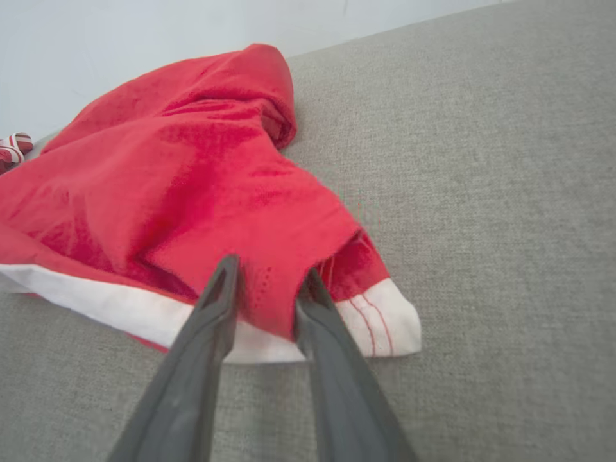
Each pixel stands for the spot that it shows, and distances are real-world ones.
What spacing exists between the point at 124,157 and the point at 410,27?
0.285m

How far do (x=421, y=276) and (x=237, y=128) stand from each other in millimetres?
105

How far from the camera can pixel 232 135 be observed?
15.1 cm

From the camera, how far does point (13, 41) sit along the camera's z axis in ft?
2.055

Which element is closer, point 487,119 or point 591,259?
point 591,259

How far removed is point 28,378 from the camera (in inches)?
5.70

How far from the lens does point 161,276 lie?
134 mm

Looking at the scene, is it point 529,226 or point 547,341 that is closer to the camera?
point 547,341

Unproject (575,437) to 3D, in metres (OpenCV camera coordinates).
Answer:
(0.073, 0.056, 0.085)

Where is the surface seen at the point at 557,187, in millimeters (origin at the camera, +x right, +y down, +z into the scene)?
(101, -17, 136)

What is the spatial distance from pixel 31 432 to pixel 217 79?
20.4cm

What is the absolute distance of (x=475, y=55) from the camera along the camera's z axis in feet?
0.745

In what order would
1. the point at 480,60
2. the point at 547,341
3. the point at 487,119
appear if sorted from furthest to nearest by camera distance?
1. the point at 480,60
2. the point at 487,119
3. the point at 547,341

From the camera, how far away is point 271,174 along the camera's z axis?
139 mm

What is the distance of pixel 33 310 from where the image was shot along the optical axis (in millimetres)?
173

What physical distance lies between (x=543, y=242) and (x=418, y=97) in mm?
120

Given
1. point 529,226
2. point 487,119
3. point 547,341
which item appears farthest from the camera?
point 487,119

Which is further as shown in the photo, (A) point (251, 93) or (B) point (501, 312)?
(A) point (251, 93)

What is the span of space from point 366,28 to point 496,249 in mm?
517

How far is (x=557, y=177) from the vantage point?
0.139 m

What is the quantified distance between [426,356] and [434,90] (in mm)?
165

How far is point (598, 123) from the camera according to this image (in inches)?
6.01

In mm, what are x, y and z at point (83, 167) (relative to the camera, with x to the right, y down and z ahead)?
(-130, -37, 172)
